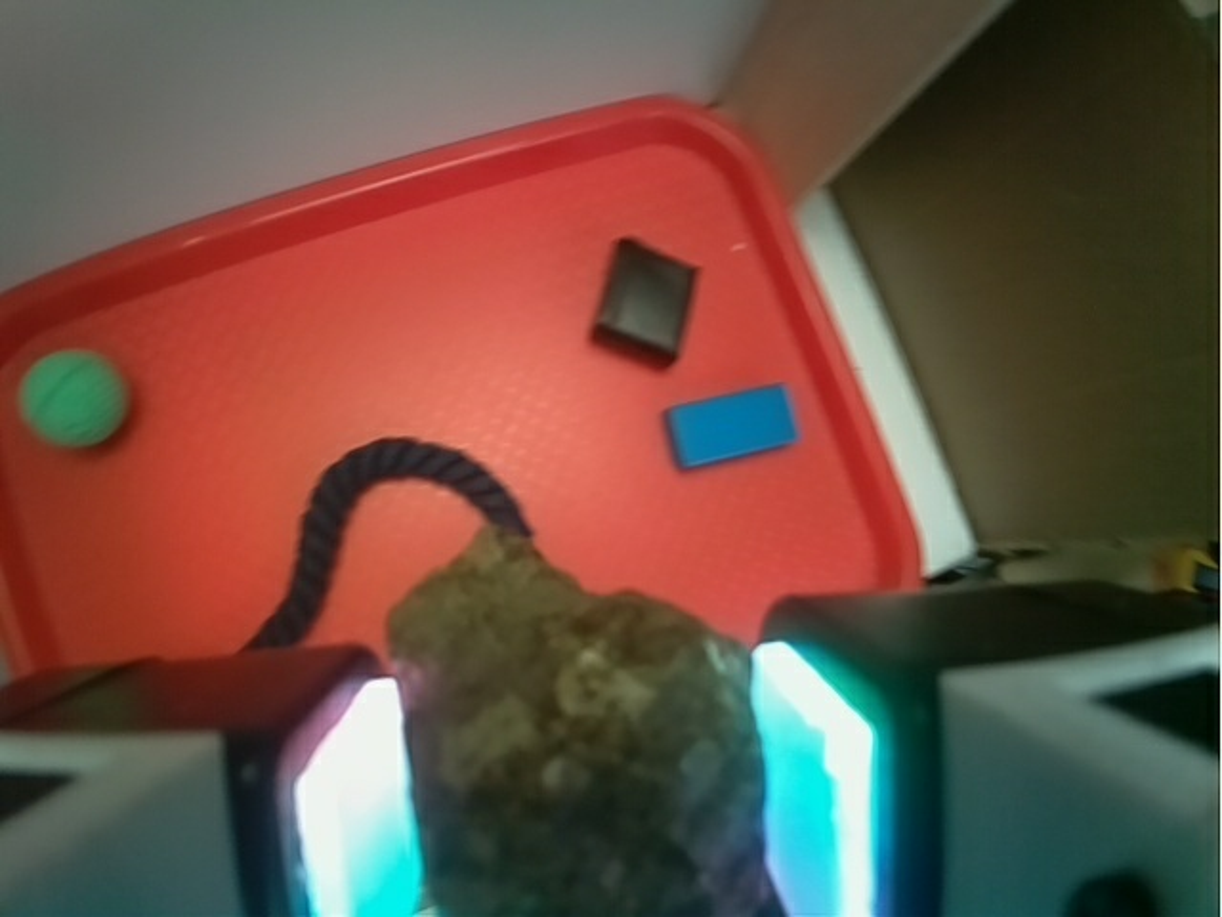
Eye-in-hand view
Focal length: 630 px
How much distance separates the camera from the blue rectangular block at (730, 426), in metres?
0.294 metres.
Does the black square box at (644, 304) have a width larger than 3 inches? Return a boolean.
False
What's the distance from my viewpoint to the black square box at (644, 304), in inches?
11.2 inches.
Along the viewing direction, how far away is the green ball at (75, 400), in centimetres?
24.7 centimetres.
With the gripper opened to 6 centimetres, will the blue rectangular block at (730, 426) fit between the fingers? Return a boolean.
True
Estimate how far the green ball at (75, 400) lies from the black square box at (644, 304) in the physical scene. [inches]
9.7 inches.
